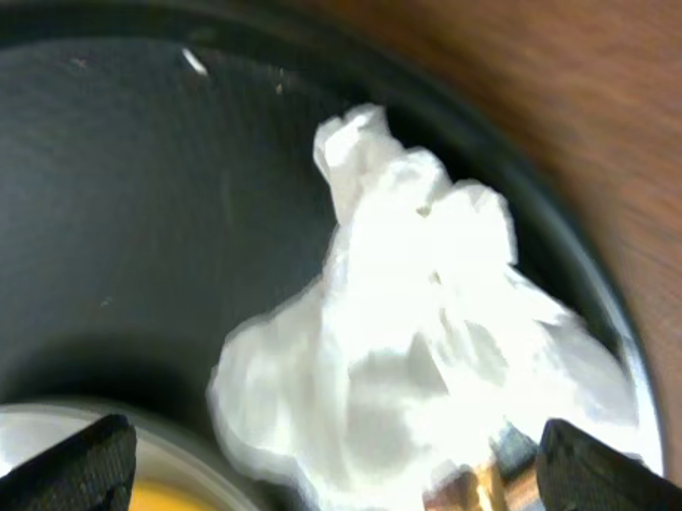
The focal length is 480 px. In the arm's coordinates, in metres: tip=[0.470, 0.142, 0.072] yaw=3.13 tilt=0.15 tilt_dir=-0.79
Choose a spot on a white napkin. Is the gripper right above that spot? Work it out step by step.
White napkin: at (420, 350)
Where the gripper would land: (344, 366)
Gap right in the image ≈ 0.019 m
Gap up in the image ≈ 0.002 m
Image right, in the arm's axes = (cos(yaw), sin(yaw)) = (cos(3.13), sin(3.13)) = (-1.000, 0.012)
Image up, in the arm's axes = (-sin(yaw), cos(yaw)) = (-0.012, -1.000)
Move = gap right · image right + gap up · image up = 0.019 · (-1.000, 0.012) + 0.002 · (-0.012, -1.000) = (-0.019, -0.002) m
Goal = tip + move = (0.470, 0.142) + (-0.019, -0.002) = (0.451, 0.140) m
Length of the move = √((-0.019)² + (-0.002)²) = 0.019 m
Lined up (within 0.02 m)? 0.019 < 0.02, so yes
